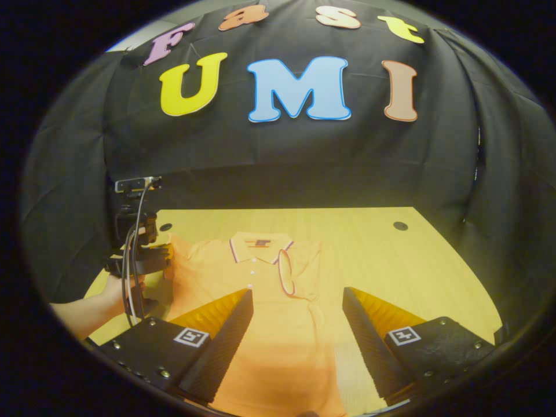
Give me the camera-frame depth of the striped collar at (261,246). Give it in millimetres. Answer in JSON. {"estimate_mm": 480}
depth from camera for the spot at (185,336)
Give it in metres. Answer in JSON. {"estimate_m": 0.063}
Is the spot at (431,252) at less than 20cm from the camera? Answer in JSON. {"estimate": false}
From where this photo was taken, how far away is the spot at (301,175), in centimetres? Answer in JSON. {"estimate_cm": 64.8}
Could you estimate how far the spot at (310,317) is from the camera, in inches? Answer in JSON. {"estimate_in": 11.1}
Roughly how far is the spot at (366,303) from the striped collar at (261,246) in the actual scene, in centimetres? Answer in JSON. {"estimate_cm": 39.0}
